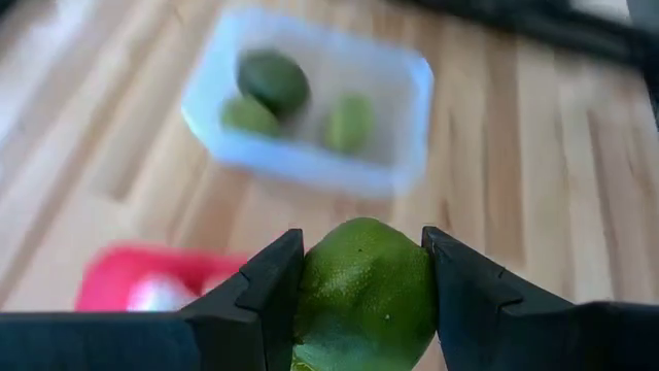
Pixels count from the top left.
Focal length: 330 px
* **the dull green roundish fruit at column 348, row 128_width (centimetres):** 4
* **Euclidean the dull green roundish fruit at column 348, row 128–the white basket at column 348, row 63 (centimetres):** 9
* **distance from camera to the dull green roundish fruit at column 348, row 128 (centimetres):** 30
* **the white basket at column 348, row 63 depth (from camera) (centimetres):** 35
